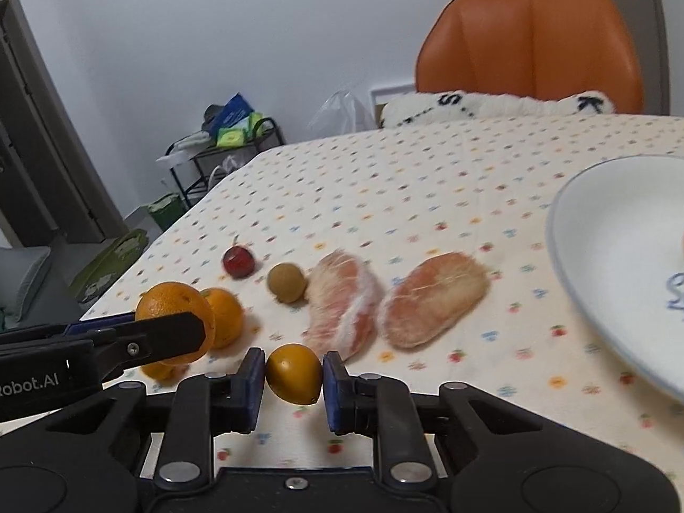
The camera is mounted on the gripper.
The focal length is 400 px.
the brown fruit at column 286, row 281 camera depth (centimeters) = 25.2
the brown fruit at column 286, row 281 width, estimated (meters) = 0.023
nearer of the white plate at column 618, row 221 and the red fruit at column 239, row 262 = white plate
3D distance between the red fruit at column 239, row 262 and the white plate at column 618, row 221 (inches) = 10.7
